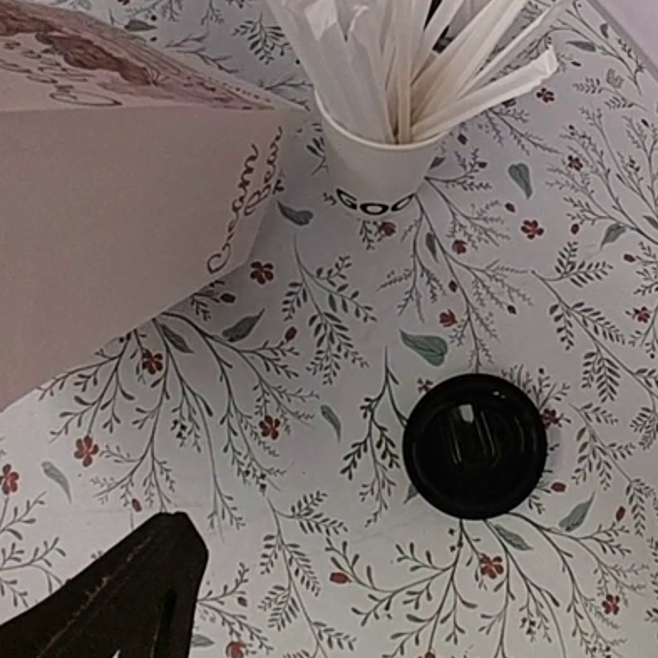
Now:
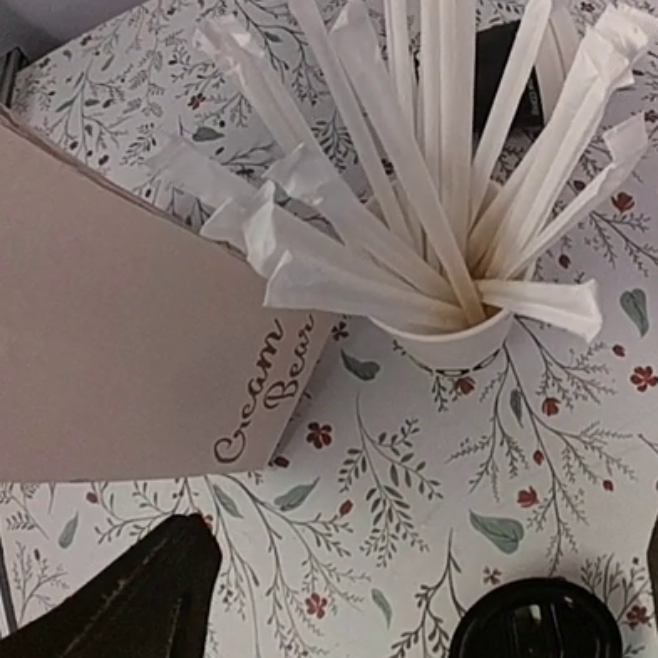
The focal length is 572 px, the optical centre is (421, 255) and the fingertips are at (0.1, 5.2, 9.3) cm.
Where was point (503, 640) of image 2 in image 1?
[444, 440]
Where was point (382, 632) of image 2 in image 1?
[334, 445]
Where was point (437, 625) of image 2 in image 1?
[383, 433]
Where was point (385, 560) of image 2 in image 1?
[331, 377]
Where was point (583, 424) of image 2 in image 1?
[487, 261]
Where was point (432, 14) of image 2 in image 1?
out of view
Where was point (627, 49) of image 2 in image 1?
out of view
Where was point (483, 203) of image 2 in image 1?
[424, 64]
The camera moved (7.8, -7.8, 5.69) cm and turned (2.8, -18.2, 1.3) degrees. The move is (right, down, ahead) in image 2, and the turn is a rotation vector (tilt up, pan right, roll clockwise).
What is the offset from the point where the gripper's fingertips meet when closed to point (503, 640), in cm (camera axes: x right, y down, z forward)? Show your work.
Same point in image 1: (444, 440)
Lens distortion: too large to triangulate
Depth by eye ≈ 25.7 cm
Right of the camera ≈ 4.4 cm
Down from the camera ≈ 20.7 cm
Offset = (right, down, depth) − fingertips = (4.4, 20.7, 25.7) − (0.1, 5.2, 9.3) = (4.3, 15.5, 16.4) cm
Between the fingers? no
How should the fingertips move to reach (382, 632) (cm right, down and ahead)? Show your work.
Same point in image 1: (334, 445)
Lens distortion: too large to triangulate
Depth by eye ≈ 27.2 cm
Right of the camera ≈ -2.2 cm
Down from the camera ≈ 21.1 cm
Offset = (right, down, depth) − fingertips = (-2.2, 21.1, 27.2) − (0.1, 5.2, 9.3) = (-2.3, 15.9, 17.9) cm
Between the fingers? no
